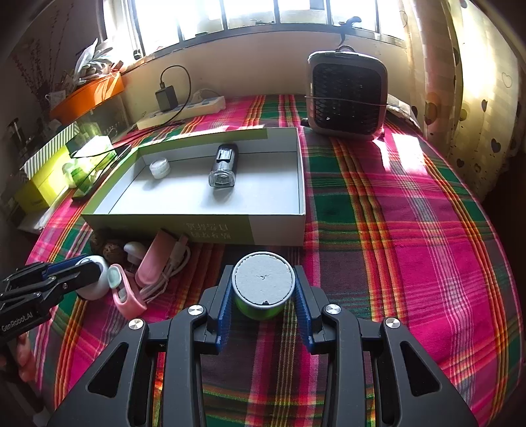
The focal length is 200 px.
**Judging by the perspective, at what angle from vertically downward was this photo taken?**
Roughly 44°.

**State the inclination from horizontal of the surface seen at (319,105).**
Roughly 88°.

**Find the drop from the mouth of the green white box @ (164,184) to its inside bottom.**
Roughly 1.4 inches.

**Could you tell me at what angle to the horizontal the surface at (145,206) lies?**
Roughly 1°.

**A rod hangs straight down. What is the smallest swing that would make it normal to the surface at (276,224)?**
Roughly 89°.

